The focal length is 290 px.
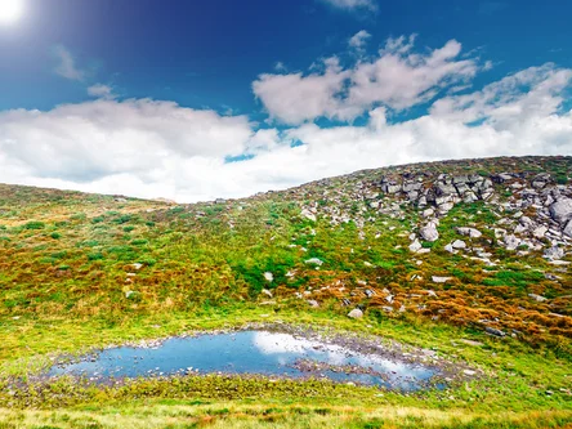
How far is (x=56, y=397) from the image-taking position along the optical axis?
45.2 feet

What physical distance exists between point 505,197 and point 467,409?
45.0 m

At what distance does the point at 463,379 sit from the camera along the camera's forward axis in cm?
1835

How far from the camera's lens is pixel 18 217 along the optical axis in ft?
173

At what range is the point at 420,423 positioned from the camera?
10347mm

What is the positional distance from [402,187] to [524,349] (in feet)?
129

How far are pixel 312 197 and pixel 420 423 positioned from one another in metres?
50.9

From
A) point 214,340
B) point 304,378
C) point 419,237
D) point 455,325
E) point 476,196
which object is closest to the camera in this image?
point 304,378

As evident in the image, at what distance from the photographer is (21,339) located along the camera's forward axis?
18902 mm

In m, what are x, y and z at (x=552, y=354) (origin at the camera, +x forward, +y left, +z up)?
(21.44, -16.81, -8.96)

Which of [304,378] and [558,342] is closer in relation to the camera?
[304,378]

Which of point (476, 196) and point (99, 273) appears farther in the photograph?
point (476, 196)

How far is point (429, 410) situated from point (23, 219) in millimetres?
67505

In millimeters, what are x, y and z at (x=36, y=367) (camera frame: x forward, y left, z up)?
(15971, 14794, -9068)

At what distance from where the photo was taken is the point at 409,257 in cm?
3805

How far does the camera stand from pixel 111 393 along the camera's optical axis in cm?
1450

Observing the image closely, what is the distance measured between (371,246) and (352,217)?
1045 centimetres

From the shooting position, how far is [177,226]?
4454 cm

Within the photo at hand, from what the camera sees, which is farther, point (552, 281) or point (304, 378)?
point (552, 281)

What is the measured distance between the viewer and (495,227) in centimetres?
4333

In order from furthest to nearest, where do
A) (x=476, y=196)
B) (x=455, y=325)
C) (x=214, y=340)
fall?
(x=476, y=196), (x=455, y=325), (x=214, y=340)

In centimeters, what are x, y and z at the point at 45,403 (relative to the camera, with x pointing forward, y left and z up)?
(1319, 1166, -915)

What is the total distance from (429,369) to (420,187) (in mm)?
43083
